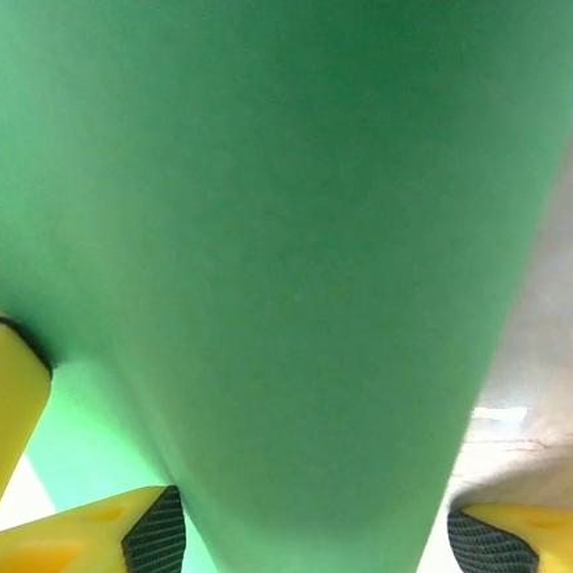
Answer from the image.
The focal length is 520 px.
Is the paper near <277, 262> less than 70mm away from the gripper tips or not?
yes
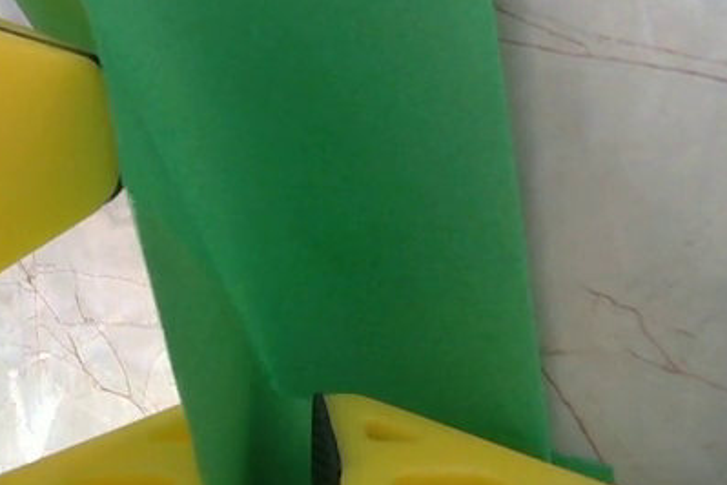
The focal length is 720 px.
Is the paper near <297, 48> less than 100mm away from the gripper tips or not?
yes
